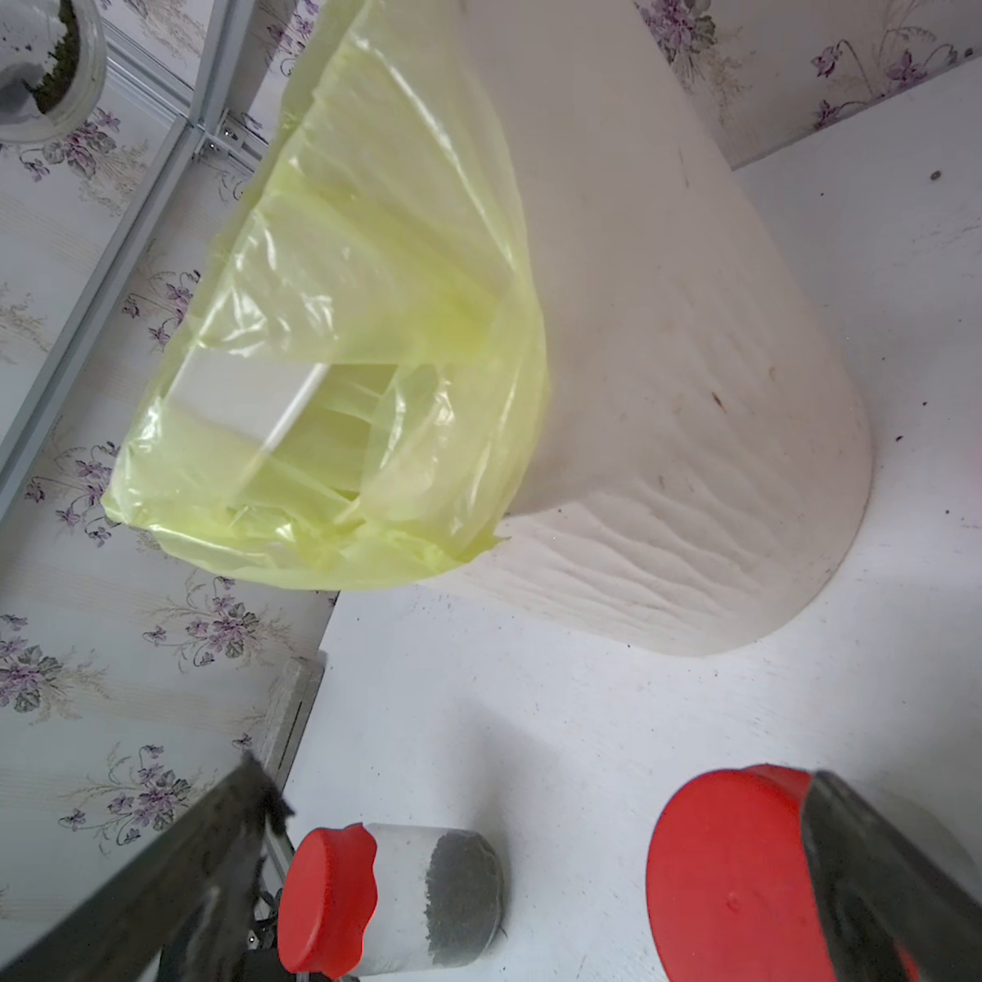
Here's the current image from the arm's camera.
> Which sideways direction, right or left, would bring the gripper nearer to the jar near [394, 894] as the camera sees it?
left
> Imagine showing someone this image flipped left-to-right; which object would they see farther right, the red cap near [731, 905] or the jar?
the jar
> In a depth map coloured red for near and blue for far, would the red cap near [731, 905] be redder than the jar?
yes
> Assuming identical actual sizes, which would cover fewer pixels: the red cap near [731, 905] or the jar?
the jar
